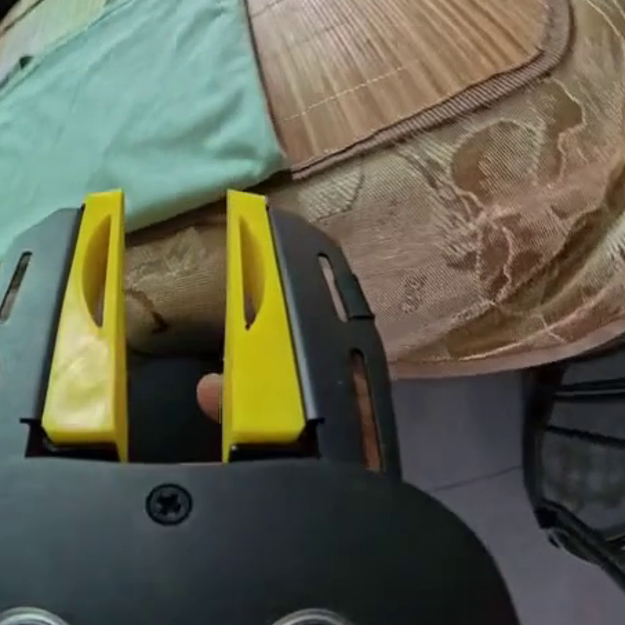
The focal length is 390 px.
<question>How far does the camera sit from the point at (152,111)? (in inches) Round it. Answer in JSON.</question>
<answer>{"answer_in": 11}</answer>
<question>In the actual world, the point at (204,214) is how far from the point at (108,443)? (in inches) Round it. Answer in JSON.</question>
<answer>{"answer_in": 8}</answer>
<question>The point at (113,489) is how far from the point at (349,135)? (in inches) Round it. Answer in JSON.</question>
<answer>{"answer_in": 9}</answer>
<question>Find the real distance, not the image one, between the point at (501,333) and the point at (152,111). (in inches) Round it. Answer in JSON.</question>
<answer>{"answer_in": 12}</answer>
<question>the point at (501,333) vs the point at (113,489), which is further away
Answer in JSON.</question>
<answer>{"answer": "point at (501,333)"}</answer>
